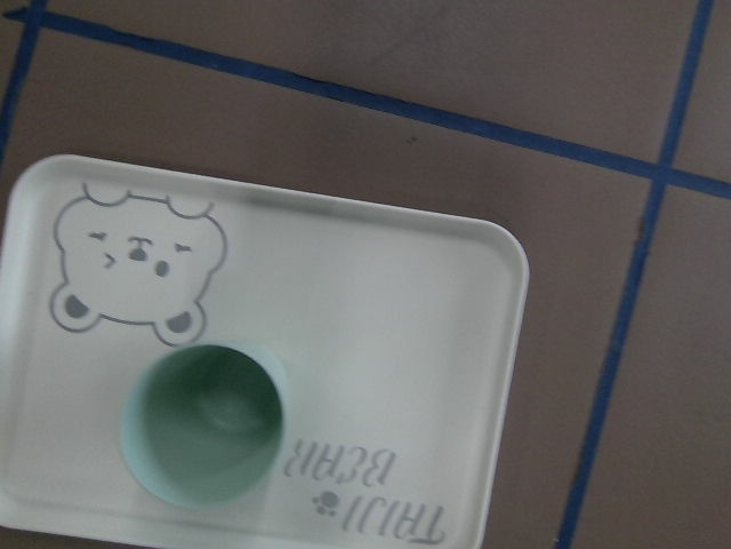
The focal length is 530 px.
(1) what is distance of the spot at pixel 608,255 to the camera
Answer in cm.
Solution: 33.6 cm
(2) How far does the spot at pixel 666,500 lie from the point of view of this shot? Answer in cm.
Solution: 33.8 cm
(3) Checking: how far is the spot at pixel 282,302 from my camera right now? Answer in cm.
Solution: 32.5 cm
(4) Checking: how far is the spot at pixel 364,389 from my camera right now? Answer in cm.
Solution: 32.8 cm
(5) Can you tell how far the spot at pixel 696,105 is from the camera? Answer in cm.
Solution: 33.7 cm
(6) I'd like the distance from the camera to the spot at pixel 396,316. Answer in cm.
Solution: 32.8 cm
